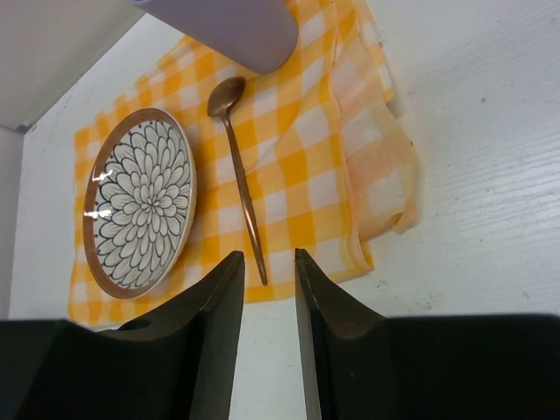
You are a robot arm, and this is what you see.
In terms of distance from the camera, does pixel 349,75 exceed the spoon @ 240,188? Yes or no?
No
pixel 414,328 or pixel 335,201 nearer to camera
Pixel 414,328
How far back from the lens is pixel 125,250 in centimeters? Round it. Don't use digits.
Forty-one centimetres
Pixel 282,343 and pixel 201,353: which of them is farther from the lens?
Pixel 282,343
Estimate the distance that separates the spoon @ 240,188 and pixel 414,328. Report lengths in centimeters. Round it. Don't use digits.
Twenty-eight centimetres
How far off is pixel 113,278 from whoever took this picture in centimeters? Round it. Don't use digits.
Thirty-eight centimetres
Tell me the distance between pixel 113,278 and pixel 335,201. Report lengths in centimeters. Round it. Don't use digits.
Twenty-seven centimetres
Between pixel 349,75 and pixel 282,343, how far is it in centimeters? Round it. Don't use digits.
Twenty-one centimetres
